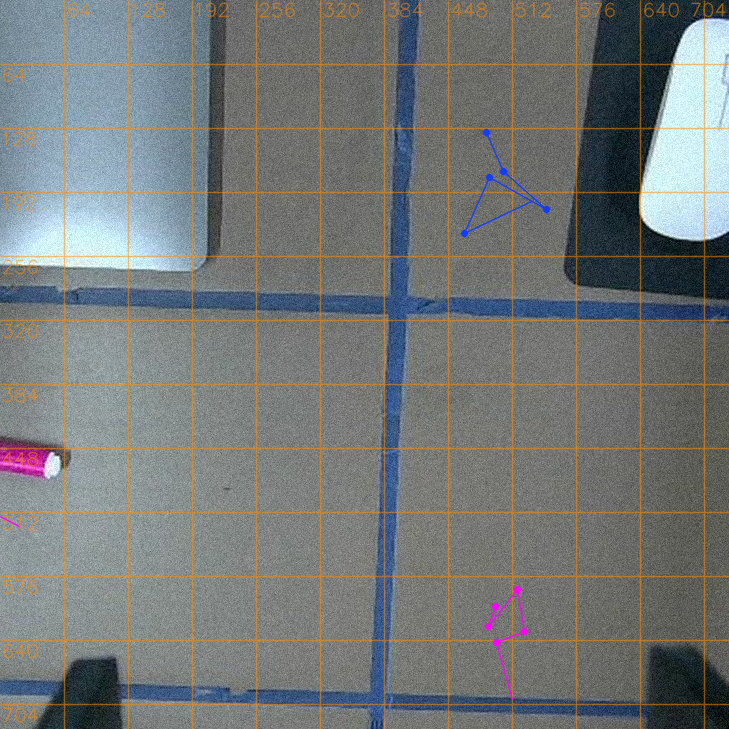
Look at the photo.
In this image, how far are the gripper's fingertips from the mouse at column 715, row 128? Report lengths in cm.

38.3

